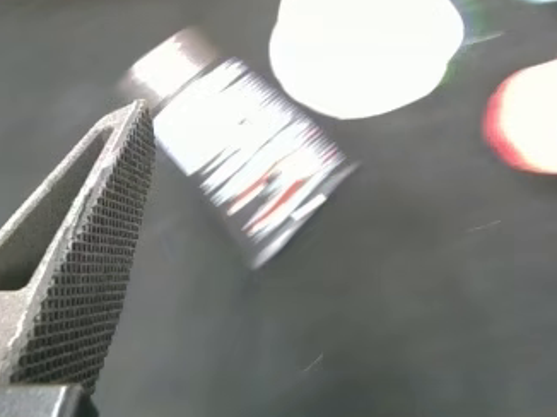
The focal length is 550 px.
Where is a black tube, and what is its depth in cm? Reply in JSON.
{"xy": [241, 149], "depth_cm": 33.3}
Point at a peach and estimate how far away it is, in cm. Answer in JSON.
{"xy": [539, 118], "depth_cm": 32.5}
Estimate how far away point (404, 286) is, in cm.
30.7
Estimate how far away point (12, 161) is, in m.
0.31
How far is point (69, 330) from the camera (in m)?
0.08
